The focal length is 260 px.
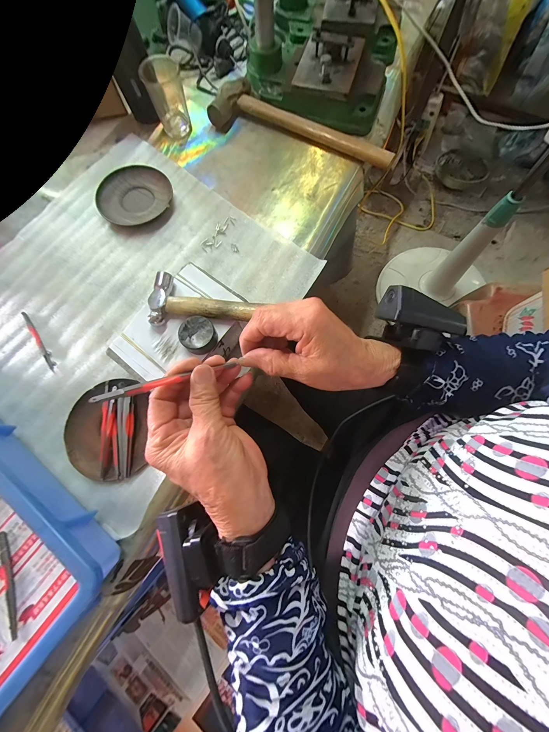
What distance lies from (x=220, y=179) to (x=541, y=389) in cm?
50.9

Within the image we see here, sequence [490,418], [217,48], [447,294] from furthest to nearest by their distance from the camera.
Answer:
[447,294]
[217,48]
[490,418]

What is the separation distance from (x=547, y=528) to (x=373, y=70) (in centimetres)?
70.3

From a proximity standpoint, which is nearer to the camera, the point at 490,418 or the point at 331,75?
the point at 490,418

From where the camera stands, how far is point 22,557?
0.946 feet

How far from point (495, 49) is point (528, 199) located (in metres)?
0.646

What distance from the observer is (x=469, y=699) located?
0.119m

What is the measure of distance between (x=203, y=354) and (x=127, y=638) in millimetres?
596

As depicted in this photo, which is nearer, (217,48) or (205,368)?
(205,368)

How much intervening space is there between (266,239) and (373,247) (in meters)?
0.824

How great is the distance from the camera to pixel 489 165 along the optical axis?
1134mm

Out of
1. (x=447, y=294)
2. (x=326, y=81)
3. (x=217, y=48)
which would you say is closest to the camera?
(x=326, y=81)

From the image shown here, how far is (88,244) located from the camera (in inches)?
15.73

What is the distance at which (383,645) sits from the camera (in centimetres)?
16.1

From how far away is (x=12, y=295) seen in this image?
1.245 ft

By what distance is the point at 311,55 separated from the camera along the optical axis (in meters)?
0.460

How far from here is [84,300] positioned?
0.376m

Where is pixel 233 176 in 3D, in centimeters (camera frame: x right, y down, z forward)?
(-6.8, -31.7, 44.3)

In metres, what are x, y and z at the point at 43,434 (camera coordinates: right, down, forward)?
(-0.285, 0.085, 0.327)

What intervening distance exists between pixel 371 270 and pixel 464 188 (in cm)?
57.2

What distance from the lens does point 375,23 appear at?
501 mm

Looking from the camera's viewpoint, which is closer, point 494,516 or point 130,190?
point 494,516

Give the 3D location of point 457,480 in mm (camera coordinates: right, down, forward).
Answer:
(130, 81, 187)
